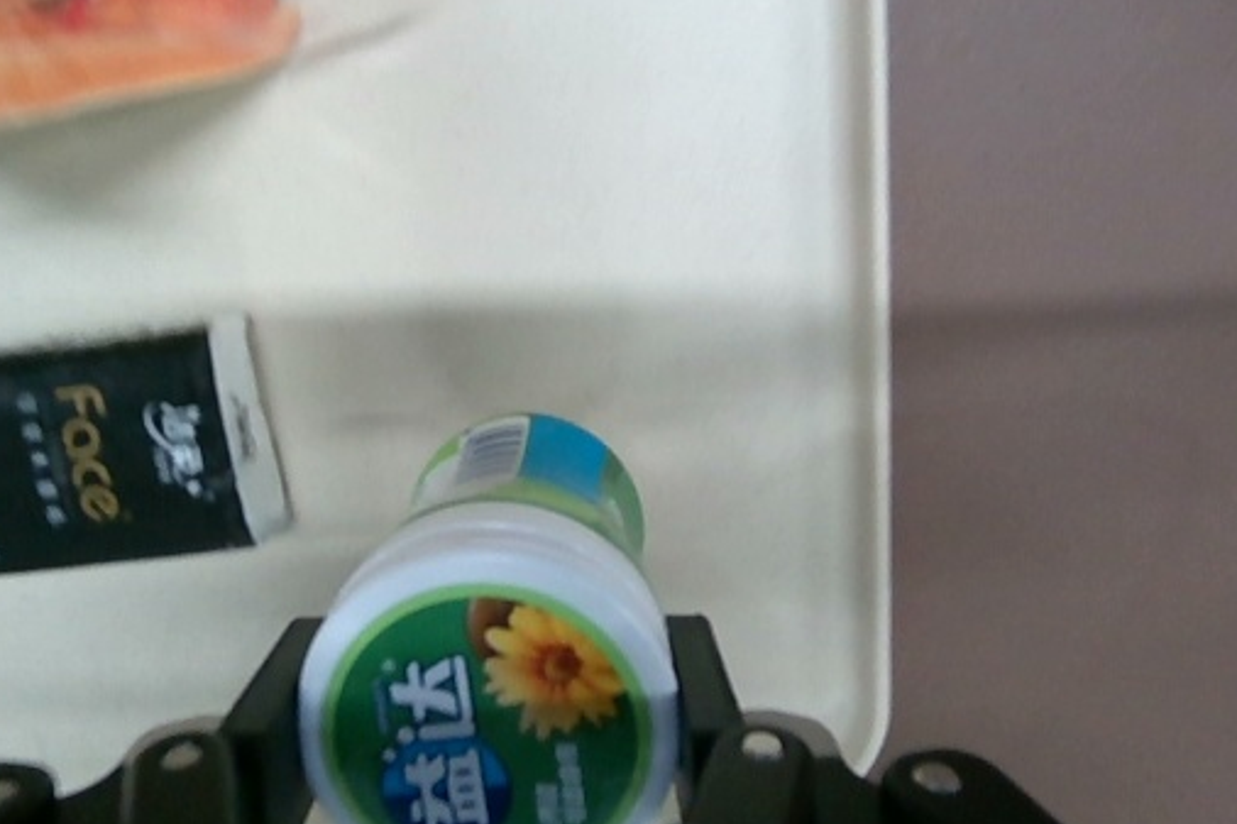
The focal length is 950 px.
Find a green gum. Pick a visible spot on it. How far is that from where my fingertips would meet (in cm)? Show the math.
Where the fingertips would meet: pixel (506, 652), depth ≈ 15.5 cm
Green gum: pixel (490, 720), depth ≈ 13.0 cm
Ahead = object depth − fingertip depth = 13.0 − 15.5 = -2.5 cm
Right of the fingertips ≈ -0.1 cm
Down from the fingertips ≈ 0.1 cm
Total distance = √(ahead² + right² + down²) = √((-2.5)² + (-0.1)² + 0.1²) = 2.5 cm
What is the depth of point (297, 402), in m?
0.24
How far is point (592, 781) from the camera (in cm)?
13.1
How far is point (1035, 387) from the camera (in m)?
0.23
